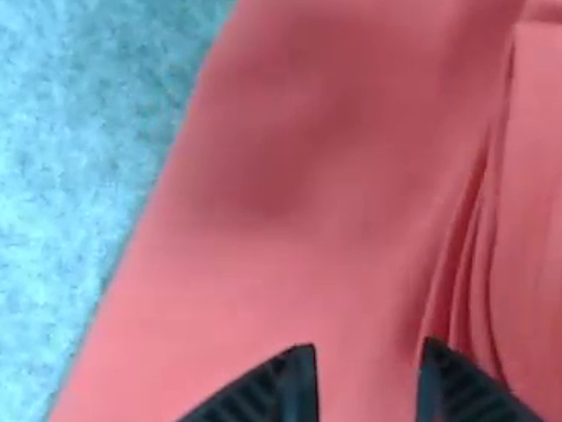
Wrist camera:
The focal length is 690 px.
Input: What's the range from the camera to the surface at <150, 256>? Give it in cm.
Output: 17.0 cm
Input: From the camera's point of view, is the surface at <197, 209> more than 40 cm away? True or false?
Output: false
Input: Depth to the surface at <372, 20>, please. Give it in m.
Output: 0.146 m
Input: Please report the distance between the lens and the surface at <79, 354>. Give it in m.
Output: 0.181 m
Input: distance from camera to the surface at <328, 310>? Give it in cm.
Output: 15.6 cm
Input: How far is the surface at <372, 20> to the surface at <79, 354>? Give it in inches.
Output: 4.3 in
